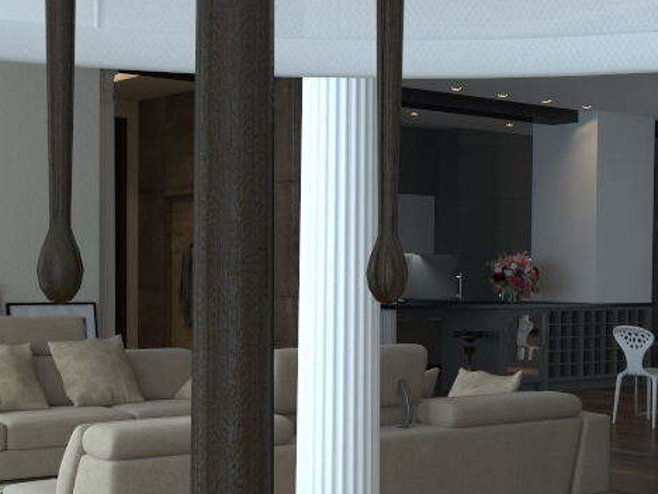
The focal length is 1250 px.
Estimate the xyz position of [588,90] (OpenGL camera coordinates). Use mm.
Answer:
(2471, 1490, -11809)

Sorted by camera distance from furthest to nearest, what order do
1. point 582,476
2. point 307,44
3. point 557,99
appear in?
1. point 557,99
2. point 582,476
3. point 307,44

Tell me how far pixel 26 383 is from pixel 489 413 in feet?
11.2

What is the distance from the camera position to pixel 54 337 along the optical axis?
8.15 meters

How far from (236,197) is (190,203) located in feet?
41.0

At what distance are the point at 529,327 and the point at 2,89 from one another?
19.0ft

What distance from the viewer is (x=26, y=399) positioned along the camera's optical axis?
7642 millimetres

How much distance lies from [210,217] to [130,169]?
13.3 metres

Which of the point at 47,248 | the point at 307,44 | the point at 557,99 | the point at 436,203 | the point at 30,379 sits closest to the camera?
the point at 47,248

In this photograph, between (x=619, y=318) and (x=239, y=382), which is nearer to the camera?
(x=239, y=382)

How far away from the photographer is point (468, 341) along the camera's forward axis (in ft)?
39.6

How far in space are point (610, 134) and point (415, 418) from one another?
27.9ft

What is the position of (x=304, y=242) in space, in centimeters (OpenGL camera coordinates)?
(-5, 1, -265)

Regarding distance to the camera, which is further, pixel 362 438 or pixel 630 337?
pixel 630 337

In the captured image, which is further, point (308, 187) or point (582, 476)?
point (582, 476)

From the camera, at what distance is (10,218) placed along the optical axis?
956 cm

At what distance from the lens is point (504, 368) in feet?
40.9

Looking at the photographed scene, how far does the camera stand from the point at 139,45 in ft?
1.96

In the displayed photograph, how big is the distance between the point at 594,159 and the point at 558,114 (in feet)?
2.01

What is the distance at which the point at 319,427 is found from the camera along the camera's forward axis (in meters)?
2.59

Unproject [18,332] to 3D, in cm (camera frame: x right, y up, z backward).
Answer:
(-193, -54, -802)

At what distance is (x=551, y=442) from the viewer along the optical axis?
18.4ft

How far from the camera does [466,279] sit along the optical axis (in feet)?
49.6
